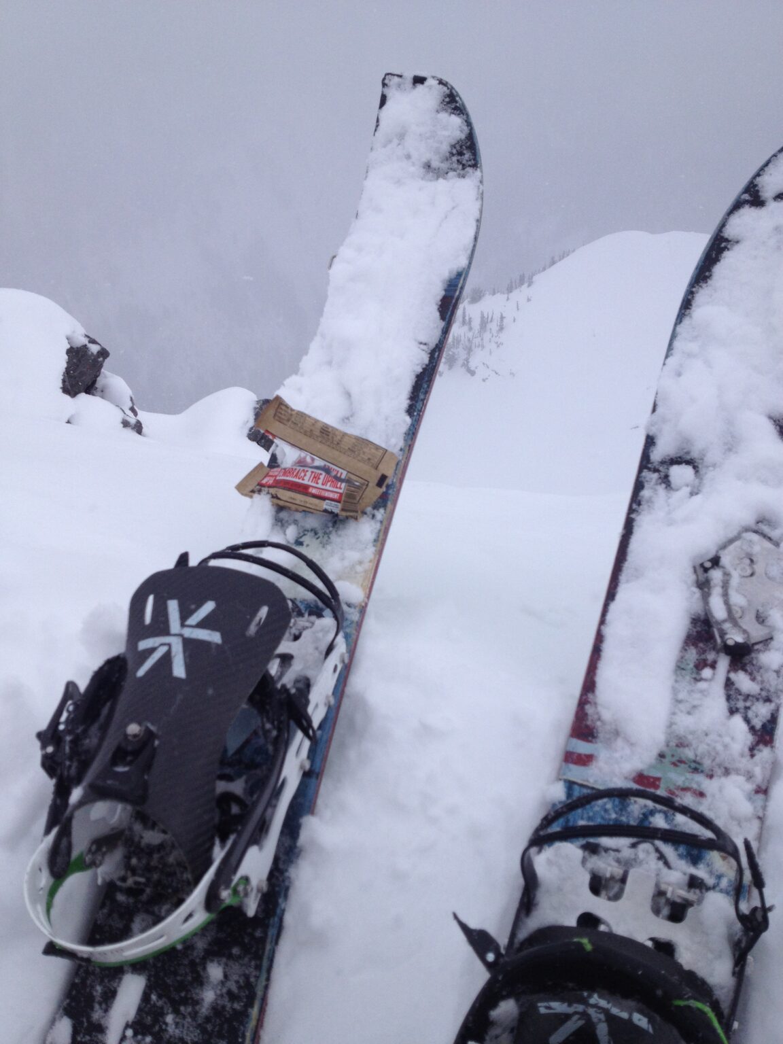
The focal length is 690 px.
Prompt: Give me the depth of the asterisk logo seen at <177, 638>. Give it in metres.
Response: 0.416 metres

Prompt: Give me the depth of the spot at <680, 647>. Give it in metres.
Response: 0.558 metres

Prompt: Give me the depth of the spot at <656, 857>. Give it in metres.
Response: 0.466 metres

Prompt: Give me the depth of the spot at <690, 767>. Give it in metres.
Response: 0.508 metres

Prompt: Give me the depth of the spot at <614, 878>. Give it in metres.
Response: 0.449 metres

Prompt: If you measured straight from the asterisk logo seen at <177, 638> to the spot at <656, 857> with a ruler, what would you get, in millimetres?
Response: 350 millimetres

